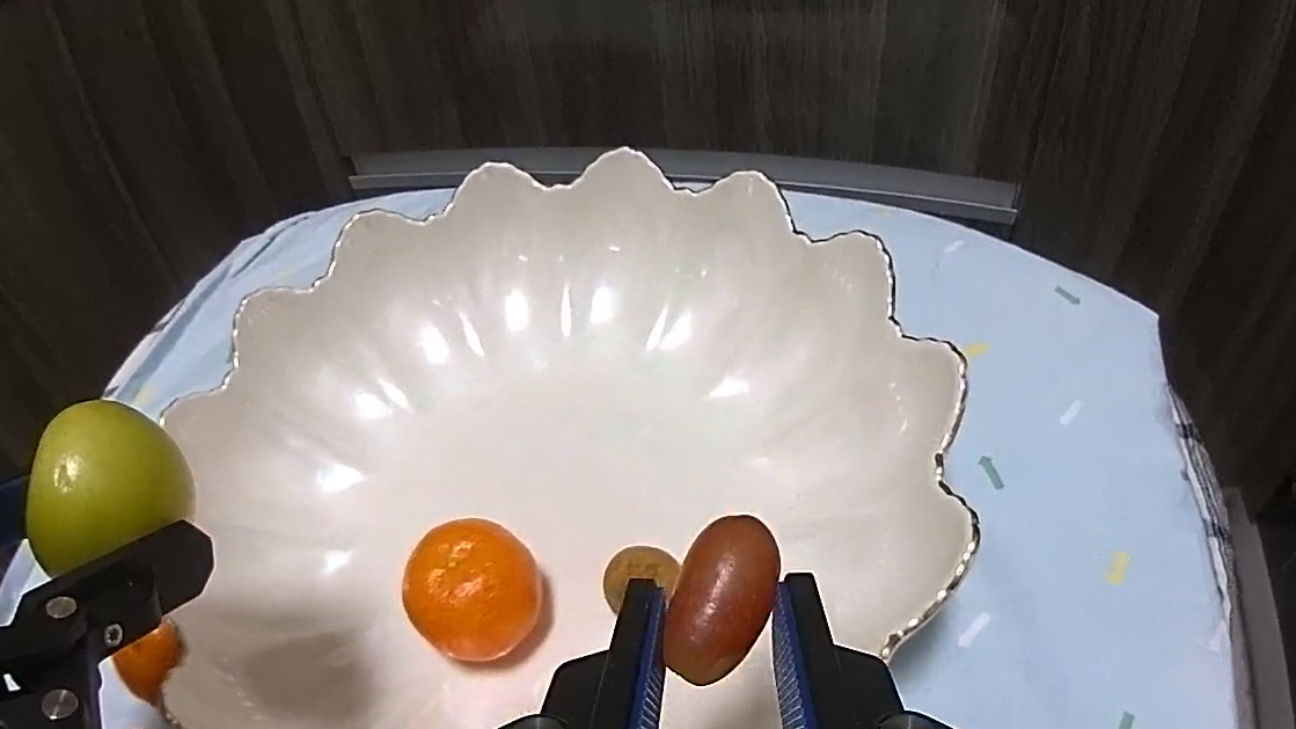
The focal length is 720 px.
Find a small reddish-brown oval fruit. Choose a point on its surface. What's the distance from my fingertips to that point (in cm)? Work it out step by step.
Where the fingertips would meet: at (722, 607), depth ≈ 12.9 cm
Small reddish-brown oval fruit: at (722, 598), depth ≈ 11.4 cm
Forward = object depth - fingertip depth = 11.4 - 12.9 = -1.5 cm
Right of the fingertips ≈ 0.0 cm
Down from the fingertips ≈ -0.6 cm
Distance = √(forward² + right² + down²) = √((-1.5)² + 0.0² + (-0.6)²) = 1.6 cm
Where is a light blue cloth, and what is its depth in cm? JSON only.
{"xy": [1067, 447], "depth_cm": 26.9}
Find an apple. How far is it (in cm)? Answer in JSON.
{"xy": [108, 482], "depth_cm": 11.2}
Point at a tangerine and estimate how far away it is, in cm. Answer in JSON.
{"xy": [473, 589], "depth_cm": 20.3}
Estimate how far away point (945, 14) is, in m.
0.406
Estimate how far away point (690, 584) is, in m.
0.117
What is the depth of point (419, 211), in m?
0.402
